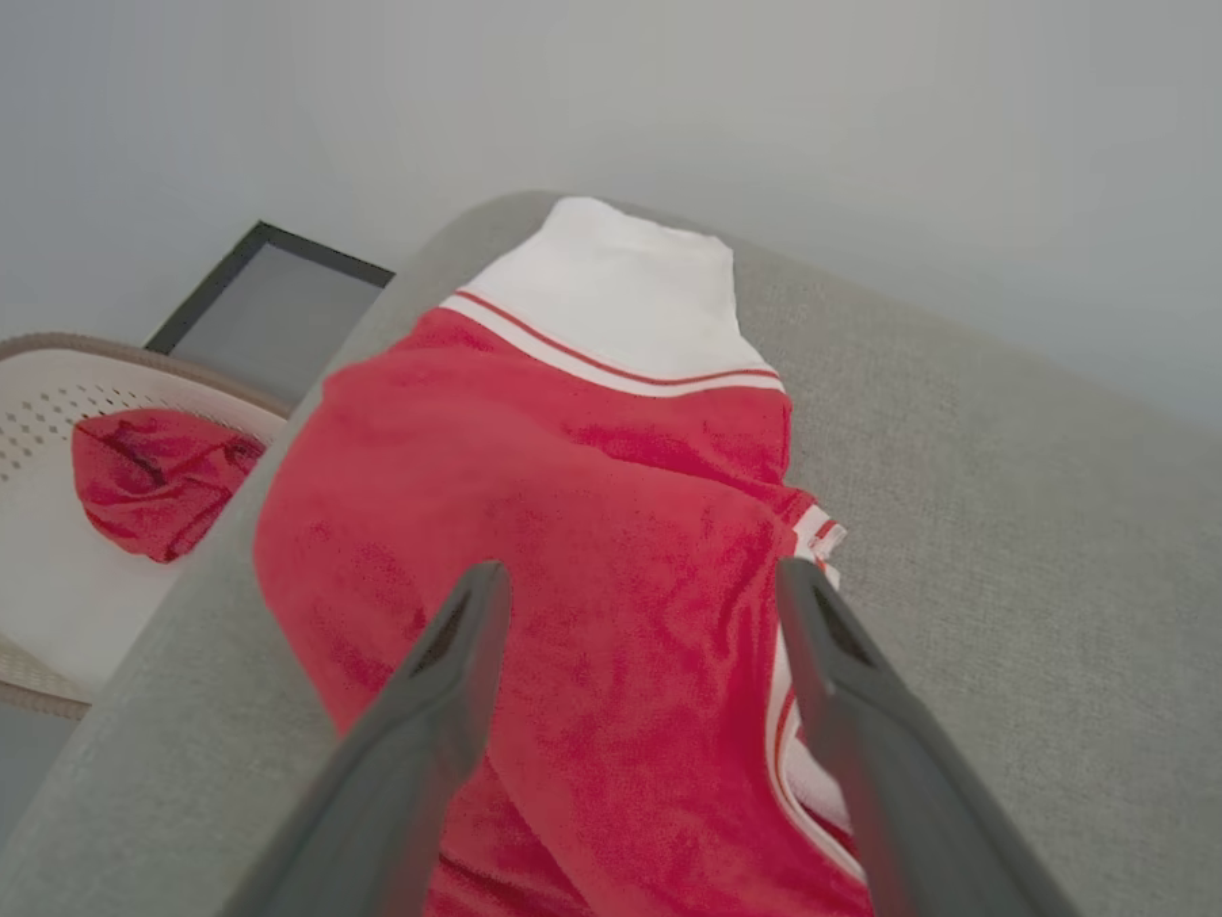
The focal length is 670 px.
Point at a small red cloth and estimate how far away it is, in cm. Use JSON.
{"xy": [155, 474], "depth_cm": 49.1}
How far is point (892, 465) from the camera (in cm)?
30.4
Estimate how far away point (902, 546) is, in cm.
28.3
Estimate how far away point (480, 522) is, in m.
0.21
